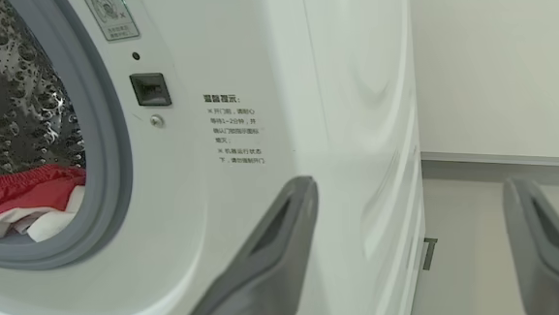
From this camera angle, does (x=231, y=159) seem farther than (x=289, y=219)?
Yes

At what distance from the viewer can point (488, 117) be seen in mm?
869

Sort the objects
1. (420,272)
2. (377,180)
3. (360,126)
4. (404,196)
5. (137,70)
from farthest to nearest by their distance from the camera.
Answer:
(420,272), (404,196), (377,180), (360,126), (137,70)

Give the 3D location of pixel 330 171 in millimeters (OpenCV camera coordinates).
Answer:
(36, 9, 347)

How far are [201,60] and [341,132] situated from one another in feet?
0.423

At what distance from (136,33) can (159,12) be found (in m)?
0.039

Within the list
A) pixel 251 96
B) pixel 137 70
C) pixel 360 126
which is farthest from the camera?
pixel 360 126

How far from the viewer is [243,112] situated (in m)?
0.290

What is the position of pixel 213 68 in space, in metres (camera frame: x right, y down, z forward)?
(-0.036, -0.050, 0.283)

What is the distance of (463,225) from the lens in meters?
0.871

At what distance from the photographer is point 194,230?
1.194ft

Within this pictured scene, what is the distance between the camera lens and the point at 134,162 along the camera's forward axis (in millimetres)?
367

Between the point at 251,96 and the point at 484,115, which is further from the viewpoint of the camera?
the point at 484,115

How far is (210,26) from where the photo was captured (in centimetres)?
27.3

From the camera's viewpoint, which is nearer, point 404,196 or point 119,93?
point 119,93

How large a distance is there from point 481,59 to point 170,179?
0.667m

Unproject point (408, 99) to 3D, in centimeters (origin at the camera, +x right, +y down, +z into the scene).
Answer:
(18.2, -8.6, 67.4)

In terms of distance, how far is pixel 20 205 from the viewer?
49.8 centimetres

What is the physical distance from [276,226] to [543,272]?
0.173ft

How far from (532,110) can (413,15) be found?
0.285 meters

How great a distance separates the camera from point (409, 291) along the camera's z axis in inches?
27.14

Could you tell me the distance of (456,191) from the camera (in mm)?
977

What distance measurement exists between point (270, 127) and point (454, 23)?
65.2 cm
